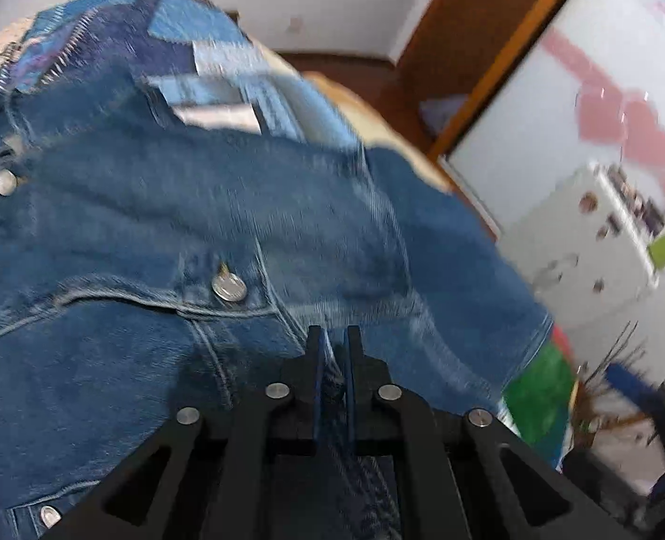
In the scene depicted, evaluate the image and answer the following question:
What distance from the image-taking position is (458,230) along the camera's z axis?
0.694ft

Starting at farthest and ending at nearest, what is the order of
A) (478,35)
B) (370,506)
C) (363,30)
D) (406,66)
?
(406,66), (363,30), (478,35), (370,506)

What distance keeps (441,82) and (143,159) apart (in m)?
1.949

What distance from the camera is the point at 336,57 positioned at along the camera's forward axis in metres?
1.542

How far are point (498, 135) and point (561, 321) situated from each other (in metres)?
0.717

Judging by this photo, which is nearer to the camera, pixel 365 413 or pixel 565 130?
pixel 365 413

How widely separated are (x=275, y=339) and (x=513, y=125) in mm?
1132

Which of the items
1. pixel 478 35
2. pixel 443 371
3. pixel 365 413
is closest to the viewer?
pixel 365 413

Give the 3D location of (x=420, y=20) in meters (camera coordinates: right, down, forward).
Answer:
(0.601, -1.719, 1.375)

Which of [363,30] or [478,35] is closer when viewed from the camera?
[478,35]

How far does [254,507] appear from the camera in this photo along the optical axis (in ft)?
0.134

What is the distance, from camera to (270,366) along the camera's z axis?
0.128 m

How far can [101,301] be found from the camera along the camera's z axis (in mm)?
108

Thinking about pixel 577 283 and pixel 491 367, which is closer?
pixel 491 367

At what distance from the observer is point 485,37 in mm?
1086

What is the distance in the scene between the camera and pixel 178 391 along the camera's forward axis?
109 mm

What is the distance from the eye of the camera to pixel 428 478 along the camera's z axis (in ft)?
0.154

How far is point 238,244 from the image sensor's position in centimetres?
15.0

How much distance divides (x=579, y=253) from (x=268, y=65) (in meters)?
0.837

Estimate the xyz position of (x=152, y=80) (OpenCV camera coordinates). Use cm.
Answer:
(-21.7, -22.4, 24.0)

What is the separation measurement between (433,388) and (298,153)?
181mm

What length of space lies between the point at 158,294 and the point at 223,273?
0.036 meters

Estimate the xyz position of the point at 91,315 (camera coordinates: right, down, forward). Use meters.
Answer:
(-0.116, 0.023, 0.103)
